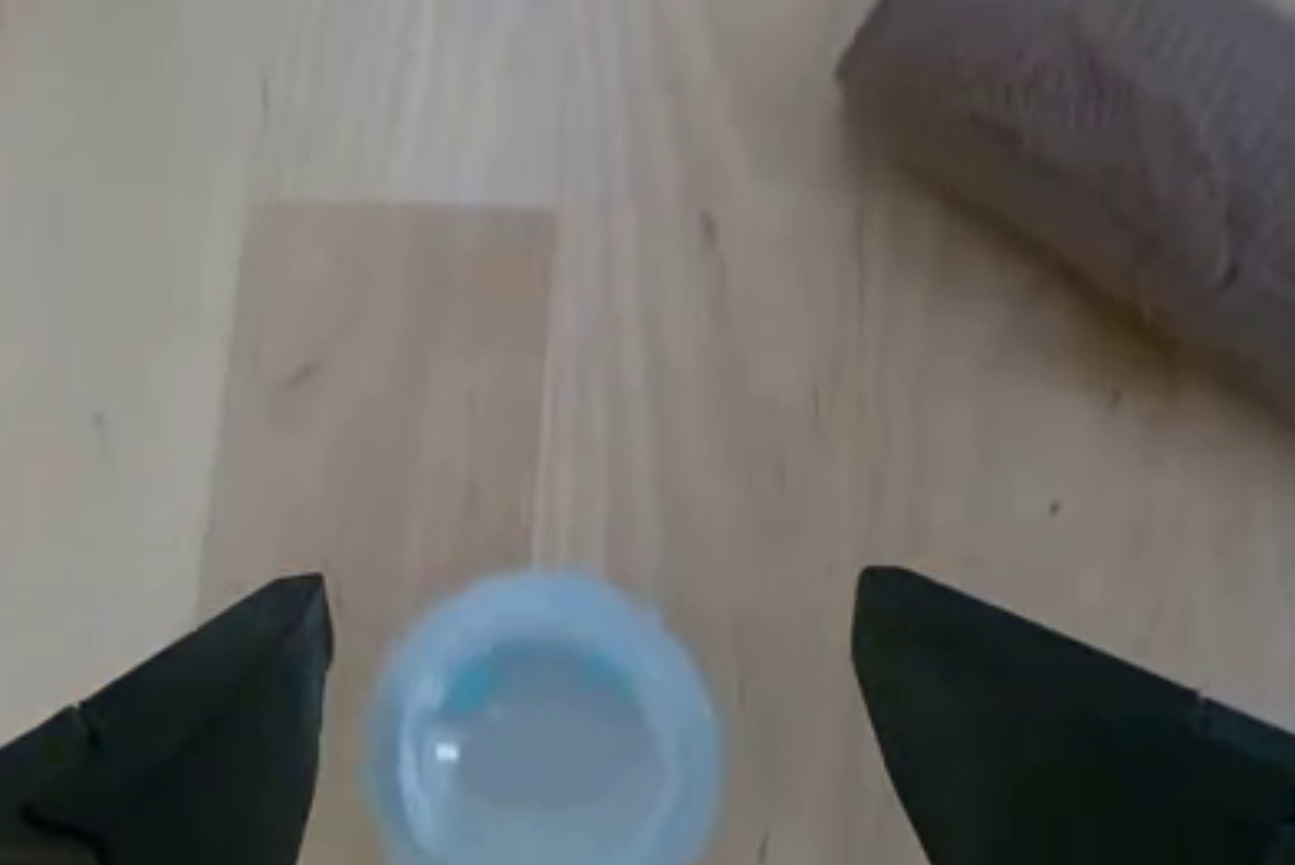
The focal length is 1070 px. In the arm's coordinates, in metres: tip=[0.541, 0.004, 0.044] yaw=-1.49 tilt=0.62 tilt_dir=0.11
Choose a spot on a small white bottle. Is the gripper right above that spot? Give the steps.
Small white bottle: at (540, 754)
Spot straight below the gripper: (584, 619)
Gap right in the image ≈ -0.005 m
Gap up in the image ≈ -0.016 m
Image right, in the arm's axes = (cos(yaw), sin(yaw)) = (cos(-1.49), sin(-1.49)) = (0.081, -0.997)
Image up, in the arm's axes = (-sin(yaw), cos(yaw)) = (0.997, 0.081)
Move = gap right × image right + gap up × image up = -0.005 × (0.081, -0.997) + (-0.016) × (0.997, 0.081) = (-0.016, 0.004) m
Goal = tip + move = (0.541, 0.004) + (-0.016, 0.004) = (0.525, 0.008) m
Length of the move = √((-0.016)² + 0.004²) = 0.016 m
Lined up (within 0.02 m)? 0.016 < 0.02, so yes
